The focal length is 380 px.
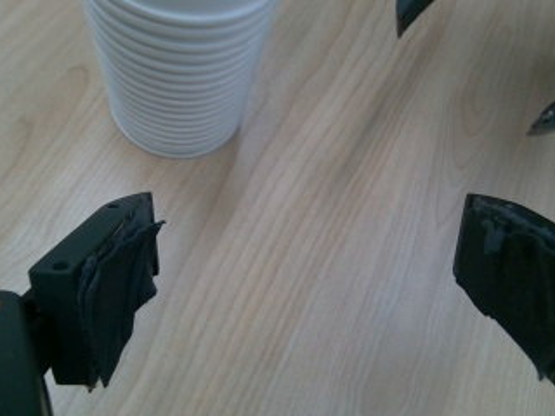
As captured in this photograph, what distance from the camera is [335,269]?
201 mm

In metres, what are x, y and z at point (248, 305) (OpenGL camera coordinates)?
(-0.014, -0.048, -0.184)

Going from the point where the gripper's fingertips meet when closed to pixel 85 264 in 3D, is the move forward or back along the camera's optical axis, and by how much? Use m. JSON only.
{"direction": "back", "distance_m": 0.046}

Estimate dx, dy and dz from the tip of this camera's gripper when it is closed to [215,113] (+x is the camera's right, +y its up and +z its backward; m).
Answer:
(-0.035, 0.051, -0.059)

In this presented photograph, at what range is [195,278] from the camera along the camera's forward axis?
0.182 m

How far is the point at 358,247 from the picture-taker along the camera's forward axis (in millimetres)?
209

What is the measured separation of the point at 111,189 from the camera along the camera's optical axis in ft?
0.611

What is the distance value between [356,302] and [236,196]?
0.084 metres

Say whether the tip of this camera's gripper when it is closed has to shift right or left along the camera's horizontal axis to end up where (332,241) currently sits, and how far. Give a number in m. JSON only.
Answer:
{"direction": "right", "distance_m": 0.023}

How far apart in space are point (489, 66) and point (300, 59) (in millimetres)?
152

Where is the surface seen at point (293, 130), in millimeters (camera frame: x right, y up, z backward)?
(10, 46, -224)

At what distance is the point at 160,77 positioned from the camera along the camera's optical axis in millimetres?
141

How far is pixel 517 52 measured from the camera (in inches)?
11.85

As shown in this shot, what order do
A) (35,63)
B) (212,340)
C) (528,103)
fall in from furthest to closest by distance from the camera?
1. (528,103)
2. (35,63)
3. (212,340)

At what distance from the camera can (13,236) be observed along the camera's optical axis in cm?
16.8

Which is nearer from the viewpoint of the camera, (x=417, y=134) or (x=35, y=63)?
(x=35, y=63)

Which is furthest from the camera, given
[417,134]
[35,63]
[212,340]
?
[417,134]

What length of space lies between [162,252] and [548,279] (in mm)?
154

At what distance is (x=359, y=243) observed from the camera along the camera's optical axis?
8.25 inches

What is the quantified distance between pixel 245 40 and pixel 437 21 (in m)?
0.218

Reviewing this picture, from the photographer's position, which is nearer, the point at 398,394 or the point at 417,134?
the point at 398,394

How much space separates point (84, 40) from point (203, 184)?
11.0 centimetres

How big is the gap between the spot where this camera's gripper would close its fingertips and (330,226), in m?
0.098

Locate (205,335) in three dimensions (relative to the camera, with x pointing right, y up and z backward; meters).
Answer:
(-0.034, -0.059, -0.174)

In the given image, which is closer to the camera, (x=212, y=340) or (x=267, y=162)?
(x=212, y=340)

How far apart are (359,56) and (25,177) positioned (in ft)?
0.702

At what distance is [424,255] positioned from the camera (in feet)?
0.713
